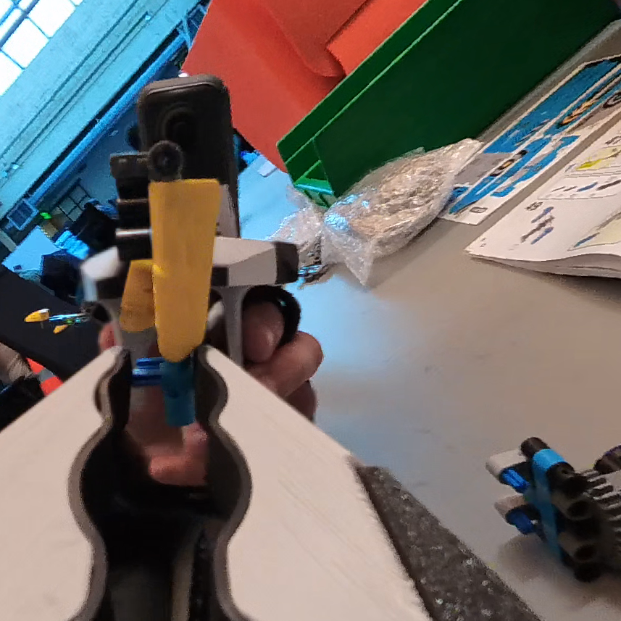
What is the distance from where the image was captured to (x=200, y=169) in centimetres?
30.1

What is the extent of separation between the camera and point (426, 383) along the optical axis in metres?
0.337

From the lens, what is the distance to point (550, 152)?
19.09 inches

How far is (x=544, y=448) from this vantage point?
19.8 centimetres

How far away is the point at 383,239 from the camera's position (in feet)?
1.614

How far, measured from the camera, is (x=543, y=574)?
202 mm
